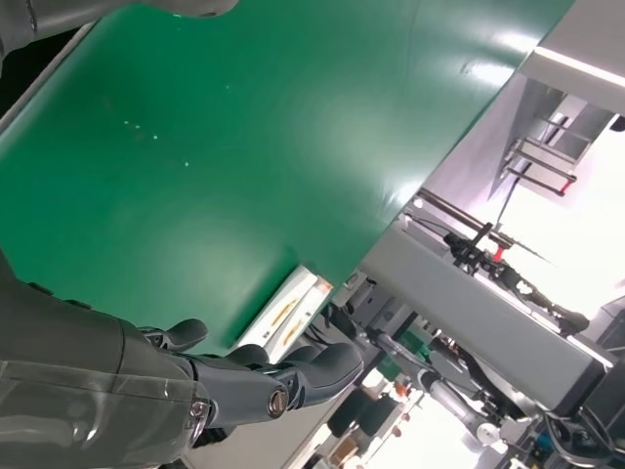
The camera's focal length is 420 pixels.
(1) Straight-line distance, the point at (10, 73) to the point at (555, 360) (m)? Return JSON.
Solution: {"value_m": 1.66}
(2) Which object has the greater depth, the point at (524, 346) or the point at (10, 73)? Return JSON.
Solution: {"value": "point at (524, 346)"}
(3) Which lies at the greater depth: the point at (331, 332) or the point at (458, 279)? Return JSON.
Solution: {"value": "point at (331, 332)"}
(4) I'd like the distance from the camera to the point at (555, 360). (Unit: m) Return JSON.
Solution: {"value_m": 1.47}
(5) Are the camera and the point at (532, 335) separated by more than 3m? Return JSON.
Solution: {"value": false}
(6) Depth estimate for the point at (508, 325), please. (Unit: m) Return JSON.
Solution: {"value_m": 1.53}
